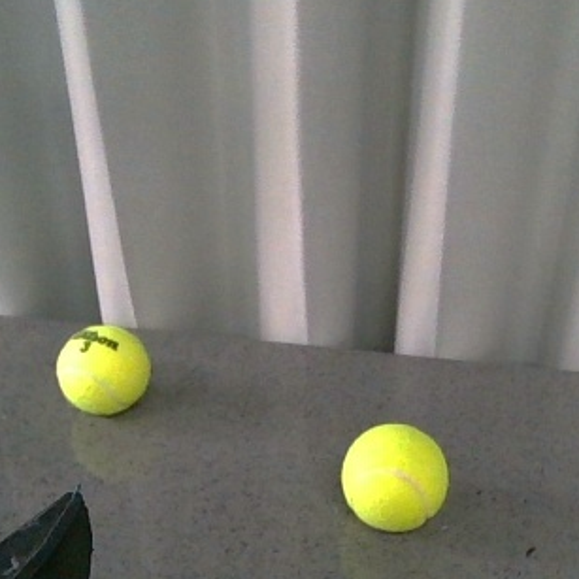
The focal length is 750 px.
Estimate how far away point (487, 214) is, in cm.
60.5
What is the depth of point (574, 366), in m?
0.68
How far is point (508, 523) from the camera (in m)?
0.49
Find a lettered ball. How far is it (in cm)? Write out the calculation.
Position in the image: (100, 361)
Endpoints: (57, 370), (149, 370)
Size in the image = 149 − 57 = 92 px
Real size ≈ 6.8 cm
Distance = focal length × real size ÷ size in the image = 750 × 6.8 ÷ 92 = 55.4 cm
